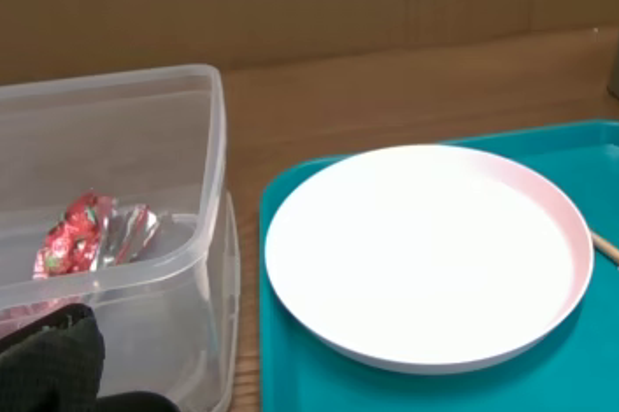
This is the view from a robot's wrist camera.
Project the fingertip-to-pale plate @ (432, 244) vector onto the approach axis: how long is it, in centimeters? 21.1
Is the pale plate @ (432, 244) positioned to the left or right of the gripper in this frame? right
